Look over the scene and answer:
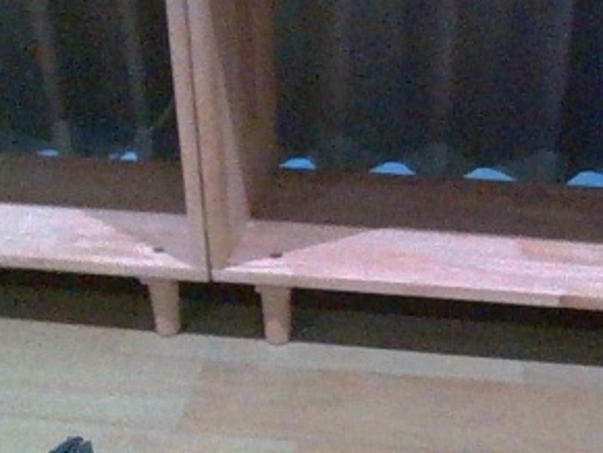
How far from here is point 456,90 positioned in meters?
1.158

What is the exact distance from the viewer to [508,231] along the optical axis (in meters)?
1.029

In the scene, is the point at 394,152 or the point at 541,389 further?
the point at 394,152

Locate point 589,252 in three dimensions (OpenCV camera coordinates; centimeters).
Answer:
(35.1, 3.1, 98.5)

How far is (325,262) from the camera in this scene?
98.6 cm

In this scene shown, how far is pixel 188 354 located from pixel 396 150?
1.424 feet

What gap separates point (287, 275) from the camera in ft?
3.166

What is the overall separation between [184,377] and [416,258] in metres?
0.310

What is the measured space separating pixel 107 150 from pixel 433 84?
501mm

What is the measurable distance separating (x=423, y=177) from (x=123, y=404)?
508mm

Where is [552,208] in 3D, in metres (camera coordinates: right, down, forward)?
(0.330, -0.023, 1.075)

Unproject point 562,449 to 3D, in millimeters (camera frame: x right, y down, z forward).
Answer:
(278, 238, 851)

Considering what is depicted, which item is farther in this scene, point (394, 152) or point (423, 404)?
point (394, 152)

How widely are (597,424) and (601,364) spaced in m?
0.105

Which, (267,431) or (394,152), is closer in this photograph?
(267,431)

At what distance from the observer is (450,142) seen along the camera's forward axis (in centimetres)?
119.4

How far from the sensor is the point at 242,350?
1.018 meters

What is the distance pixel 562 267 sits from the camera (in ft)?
3.154

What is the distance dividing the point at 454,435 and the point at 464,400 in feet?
0.189

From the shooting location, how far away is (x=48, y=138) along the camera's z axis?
1293mm

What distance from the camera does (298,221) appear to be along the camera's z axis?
1072 millimetres
